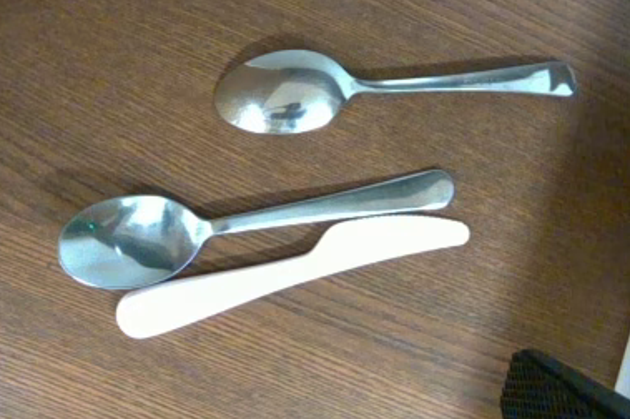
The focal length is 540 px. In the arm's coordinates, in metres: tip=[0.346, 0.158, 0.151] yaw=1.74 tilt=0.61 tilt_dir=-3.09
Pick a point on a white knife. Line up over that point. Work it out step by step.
White knife: at (163, 306)
Spot straight below the gripper: (222, 313)
Gap right in the picture ≈ -0.027 m
Gap up in the picture ≈ 0.004 m
Picture right, in the arm's axes = (cos(yaw), sin(yaw)) = (cos(1.74), sin(1.74)) = (-0.168, 0.986)
Picture up, in the arm's axes = (-sin(yaw), cos(yaw)) = (-0.986, -0.168)
Move = gap right × picture right + gap up × picture up = -0.027 × (-0.168, 0.986) + 0.004 × (-0.986, -0.168) = (0.001, -0.027) m
New position = tip + move = (0.346, 0.158) + (0.001, -0.027) = (0.347, 0.131) m
Distance to move = √(0.001² + (-0.027)²) = 0.027 m
Lined up before the move (within 0.02 m)? 0.027 ≥ 0.02, so no
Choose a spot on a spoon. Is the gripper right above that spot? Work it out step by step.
Spoon: at (281, 95)
Spot straight below the gripper: (222, 313)
Gap right in the picture ≈ 0.027 m
Gap up in the picture ≈ 0.105 m
Picture right, in the arm's axes = (cos(yaw), sin(yaw)) = (cos(1.74), sin(1.74)) = (-0.168, 0.986)
Picture up, in the arm's axes = (-sin(yaw), cos(yaw)) = (-0.986, -0.168)
Move = gap right × picture right + gap up × picture up = 0.027 × (-0.168, 0.986) + 0.105 × (-0.986, -0.168) = (-0.108, 0.009) m
New position = tip + move = (0.346, 0.158) + (-0.108, 0.009) = (0.238, 0.167) m
Distance to move = √((-0.108)² + 0.009²) = 0.108 m
Lined up (within 0.02 m)? 0.108 ≥ 0.02, so no
